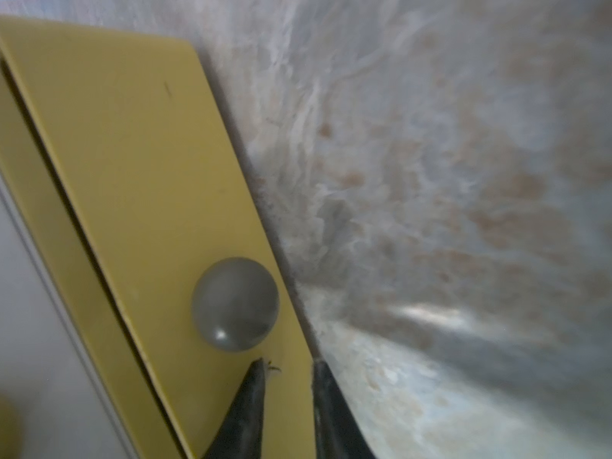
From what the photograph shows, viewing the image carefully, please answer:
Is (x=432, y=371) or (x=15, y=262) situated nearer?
(x=15, y=262)

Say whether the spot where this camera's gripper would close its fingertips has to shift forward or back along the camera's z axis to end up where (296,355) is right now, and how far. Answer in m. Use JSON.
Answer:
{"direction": "forward", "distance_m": 0.022}

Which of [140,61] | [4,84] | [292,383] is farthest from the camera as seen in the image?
[292,383]

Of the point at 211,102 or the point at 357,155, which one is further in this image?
the point at 211,102

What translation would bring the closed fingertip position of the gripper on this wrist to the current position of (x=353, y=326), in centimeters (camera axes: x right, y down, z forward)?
(2.3, -1.3, 1.2)

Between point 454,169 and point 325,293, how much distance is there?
2.58 inches

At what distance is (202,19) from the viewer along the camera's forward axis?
0.107m

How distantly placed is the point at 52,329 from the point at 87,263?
0.019 meters

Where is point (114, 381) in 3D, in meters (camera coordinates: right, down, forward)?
(-0.059, 0.044, 0.077)

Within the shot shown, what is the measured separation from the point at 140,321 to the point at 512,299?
104 millimetres

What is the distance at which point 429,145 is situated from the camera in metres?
0.071

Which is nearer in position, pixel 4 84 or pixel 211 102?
pixel 4 84

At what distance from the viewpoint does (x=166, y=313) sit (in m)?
0.080

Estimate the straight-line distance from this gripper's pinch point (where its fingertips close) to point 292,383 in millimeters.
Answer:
19

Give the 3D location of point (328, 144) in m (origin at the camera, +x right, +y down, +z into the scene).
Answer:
(0.008, -0.027, 0.089)

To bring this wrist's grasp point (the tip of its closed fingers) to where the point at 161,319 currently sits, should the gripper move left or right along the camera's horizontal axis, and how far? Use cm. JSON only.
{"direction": "left", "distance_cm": 4.2}

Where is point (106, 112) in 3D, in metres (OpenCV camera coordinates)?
(-0.060, -0.033, 0.075)

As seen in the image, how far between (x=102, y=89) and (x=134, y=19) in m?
0.099

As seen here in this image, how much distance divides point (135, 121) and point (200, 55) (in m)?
0.053

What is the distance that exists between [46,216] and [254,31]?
0.087 m

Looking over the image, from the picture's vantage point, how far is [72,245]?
0.071 m

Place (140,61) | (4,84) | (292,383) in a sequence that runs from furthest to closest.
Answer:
(292,383) > (140,61) > (4,84)

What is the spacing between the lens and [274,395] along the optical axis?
103 mm

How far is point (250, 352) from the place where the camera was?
0.321 ft

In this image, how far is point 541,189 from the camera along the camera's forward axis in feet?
0.196

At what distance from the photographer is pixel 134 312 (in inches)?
2.91

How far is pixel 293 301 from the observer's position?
4.97 inches
